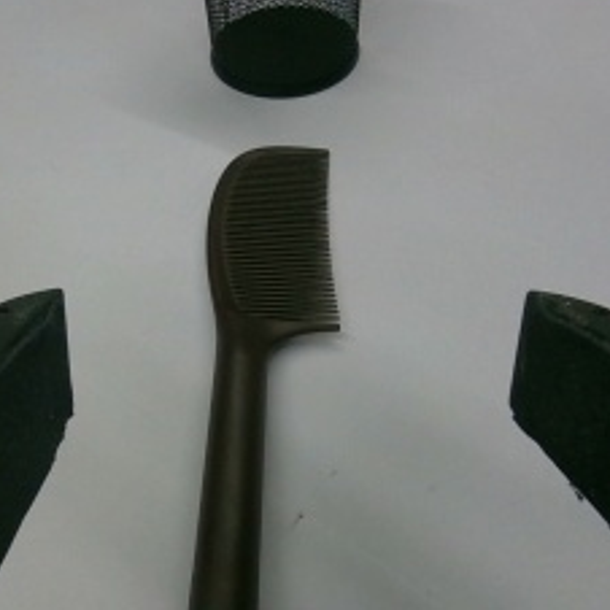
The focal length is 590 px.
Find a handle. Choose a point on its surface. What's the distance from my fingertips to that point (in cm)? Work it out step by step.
Where the fingertips would meet: pixel (285, 319), depth ≈ 11.2 cm
Handle: pixel (225, 565), depth ≈ 16.4 cm
Ahead = object depth - fingertip depth = 16.4 - 11.2 = 5.2 cm
Right of the fingertips ≈ -1.3 cm
Down from the fingertips ≈ 7.2 cm
Total distance = √(ahead² + right² + down²) = √(5.2² + (-1.3)² + 7.2²) = 9.0 cm
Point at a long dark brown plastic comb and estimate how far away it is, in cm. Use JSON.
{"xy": [271, 257], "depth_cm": 23.8}
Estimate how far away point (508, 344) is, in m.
0.211
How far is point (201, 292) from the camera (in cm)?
23.7
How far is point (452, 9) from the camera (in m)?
0.344
